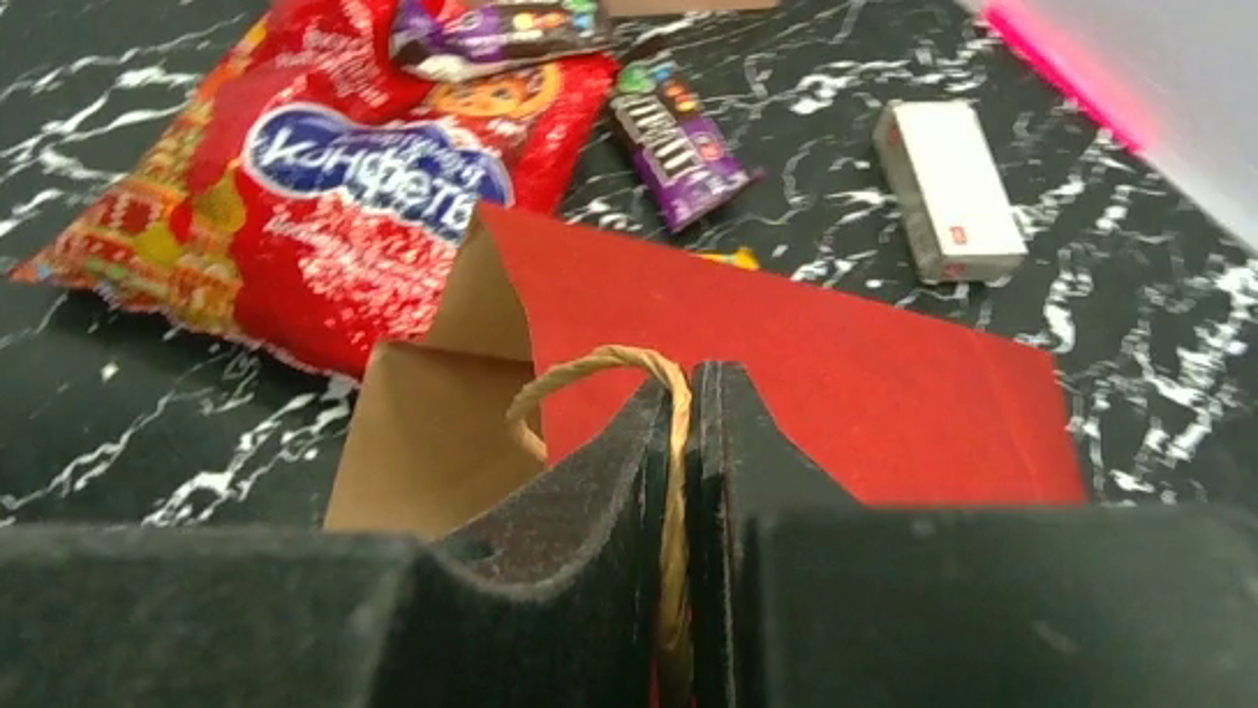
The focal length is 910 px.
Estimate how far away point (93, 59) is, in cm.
48.6
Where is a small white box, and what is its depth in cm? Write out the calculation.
Location: (942, 177)
Opposite edges: (917, 103), (978, 278)
Span in the image = sqrt((978 - 917)**2 + (278 - 103)**2) = 185 px
Physical span ~ 11.9 cm
Distance = focal length * physical span / span in the image = 910 * 11.9 / 185 = 58.5 cm
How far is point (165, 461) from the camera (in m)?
0.390
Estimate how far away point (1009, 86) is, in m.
0.664
